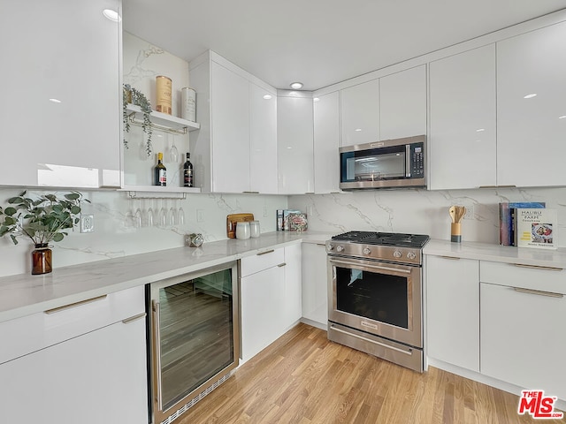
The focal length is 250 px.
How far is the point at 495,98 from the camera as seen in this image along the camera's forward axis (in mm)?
1852

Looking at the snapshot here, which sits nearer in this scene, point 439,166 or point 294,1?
point 294,1

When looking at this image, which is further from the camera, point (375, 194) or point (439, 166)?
point (375, 194)

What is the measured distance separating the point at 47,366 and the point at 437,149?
8.96 ft

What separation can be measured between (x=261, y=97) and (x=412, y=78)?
4.52 feet

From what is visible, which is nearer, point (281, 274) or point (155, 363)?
point (155, 363)

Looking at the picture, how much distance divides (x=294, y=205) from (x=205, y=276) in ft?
6.06

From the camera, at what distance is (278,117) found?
2.74 m

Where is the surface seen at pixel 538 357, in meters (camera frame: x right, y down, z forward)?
(1.56, 0.89, 1.55)

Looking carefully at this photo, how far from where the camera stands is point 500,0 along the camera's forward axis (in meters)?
1.53

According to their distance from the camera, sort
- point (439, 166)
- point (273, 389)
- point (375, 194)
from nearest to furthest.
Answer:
1. point (273, 389)
2. point (439, 166)
3. point (375, 194)

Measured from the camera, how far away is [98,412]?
1151mm

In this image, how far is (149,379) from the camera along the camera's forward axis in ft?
4.45

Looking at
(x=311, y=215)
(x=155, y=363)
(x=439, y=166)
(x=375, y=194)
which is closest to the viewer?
(x=155, y=363)

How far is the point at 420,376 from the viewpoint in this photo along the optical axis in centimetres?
186

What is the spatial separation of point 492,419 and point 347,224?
186cm

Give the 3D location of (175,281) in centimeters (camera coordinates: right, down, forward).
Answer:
(-62, 40, 146)

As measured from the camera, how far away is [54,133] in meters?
1.23

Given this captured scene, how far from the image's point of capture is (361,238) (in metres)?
2.31

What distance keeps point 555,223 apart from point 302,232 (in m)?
2.11

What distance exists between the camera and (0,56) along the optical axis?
3.57 ft

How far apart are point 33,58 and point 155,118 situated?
70 centimetres

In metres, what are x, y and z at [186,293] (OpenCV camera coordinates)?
(-0.60, 0.51, 1.58)
